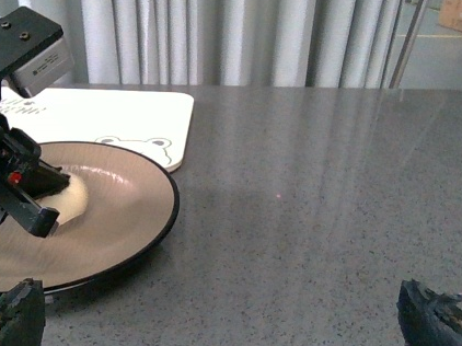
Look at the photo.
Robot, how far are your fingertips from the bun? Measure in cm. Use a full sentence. Right now, the bun is 26.5 cm from the gripper tips.
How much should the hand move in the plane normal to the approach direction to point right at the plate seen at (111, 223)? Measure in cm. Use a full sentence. The in-plane displacement from the gripper axis to the plate seen at (111, 223) amounts to 6.5 cm left and 14.0 cm down.
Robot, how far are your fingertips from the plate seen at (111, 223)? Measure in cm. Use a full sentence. Right now, the plate is 28.3 cm from the gripper tips.
